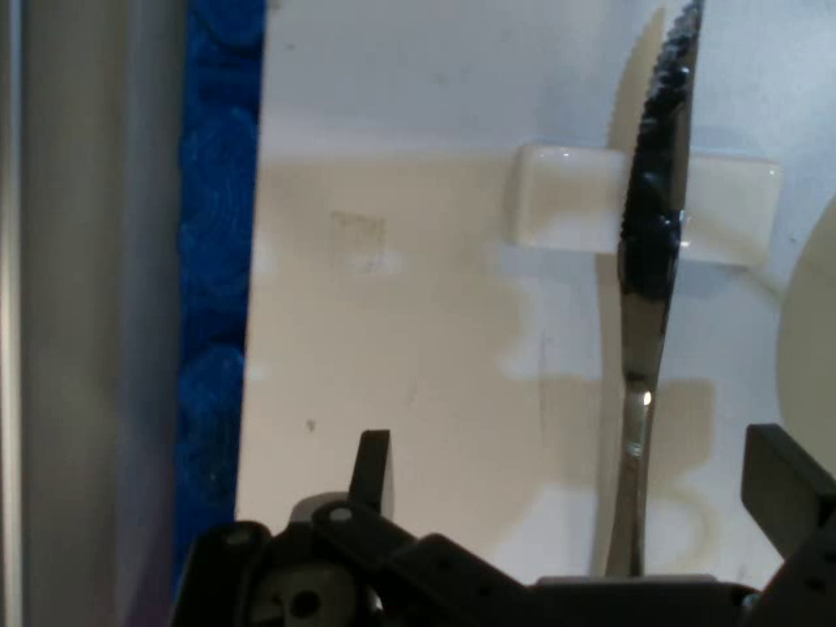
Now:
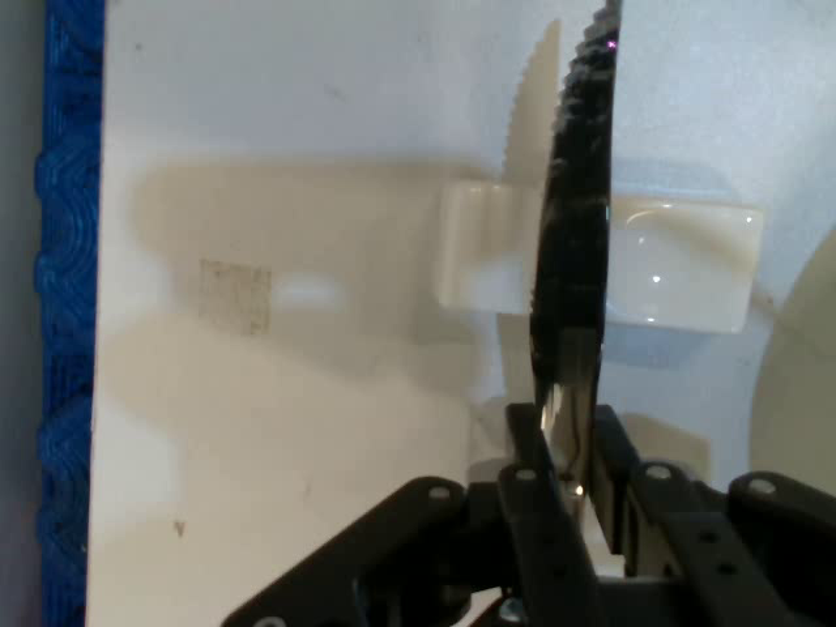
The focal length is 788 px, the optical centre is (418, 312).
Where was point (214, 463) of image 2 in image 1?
[339, 371]
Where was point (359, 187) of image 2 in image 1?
[455, 152]
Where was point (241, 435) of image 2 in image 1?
[360, 350]
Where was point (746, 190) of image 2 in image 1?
[773, 150]
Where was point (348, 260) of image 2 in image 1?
[445, 211]
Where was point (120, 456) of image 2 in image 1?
[268, 365]
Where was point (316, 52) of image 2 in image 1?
[423, 46]
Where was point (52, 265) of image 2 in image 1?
[192, 230]
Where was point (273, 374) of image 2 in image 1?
[386, 301]
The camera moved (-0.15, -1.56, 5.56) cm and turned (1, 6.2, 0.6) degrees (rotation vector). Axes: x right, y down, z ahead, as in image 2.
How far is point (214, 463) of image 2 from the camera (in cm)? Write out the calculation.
In image 1: (339, 371)
Lens distortion: small
Without the rotation = (339, 371) rotated by (-1, -6.2, -0.6) degrees = (252, 387)
Disparity in y = 387 - 463 = -76 px
Pixels from centre = 387 - 312 = 75 px
Depth = (focal length * move down - pixels from centre * move ahead) / disparity = (788 * (-1.56) - 75 * 5.56) / (-76) = (-1229.28 - 417) / (-76) = -1646.28 / (-76) = 21.7 cm
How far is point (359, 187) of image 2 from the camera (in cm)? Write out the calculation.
In image 1: (455, 152)
Lens distortion: small
Without the rotation = (455, 152) rotated by (-1, -6.2, -0.6) degrees = (368, 166)
Disparity in y = 166 - 187 = -21 px
Pixels from centre = 166 - 312 = -146 px
Depth = (focal length * move down - pixels from centre * move ahead) / disparity = (788 * (-1.56) - (-146) * 5.56) / (-21) = (-1229.28 - (-811.76)) / (-21) = -417.52 / (-21) = 19.9 cm
